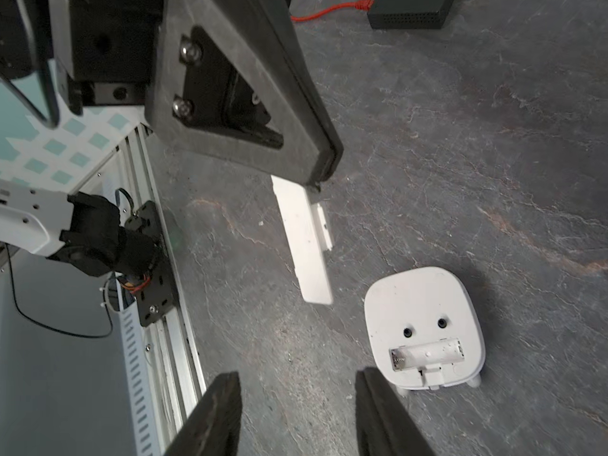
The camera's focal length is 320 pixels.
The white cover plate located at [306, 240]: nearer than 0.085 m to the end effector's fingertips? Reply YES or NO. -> YES
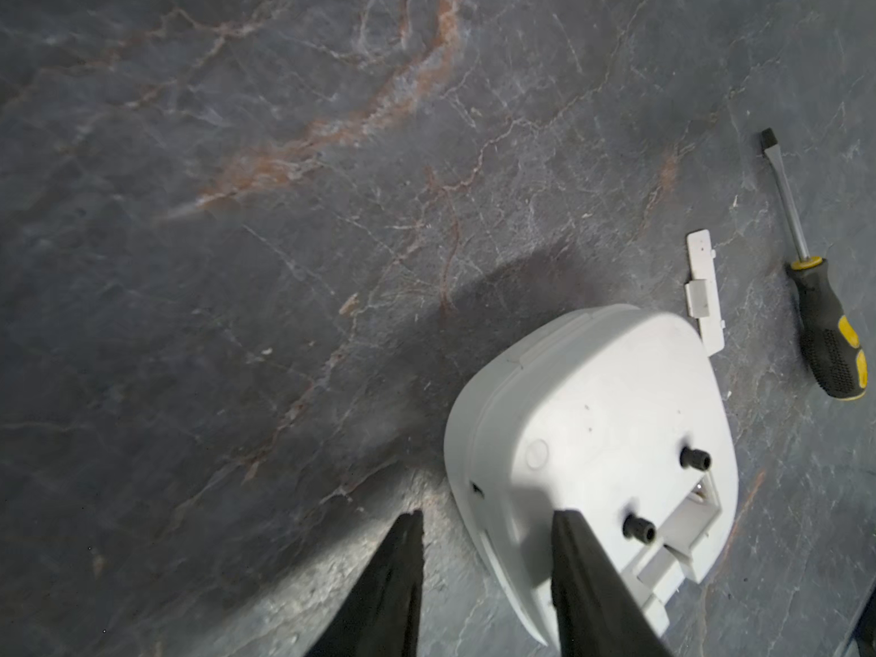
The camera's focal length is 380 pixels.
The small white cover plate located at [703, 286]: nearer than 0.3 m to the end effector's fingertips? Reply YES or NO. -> YES
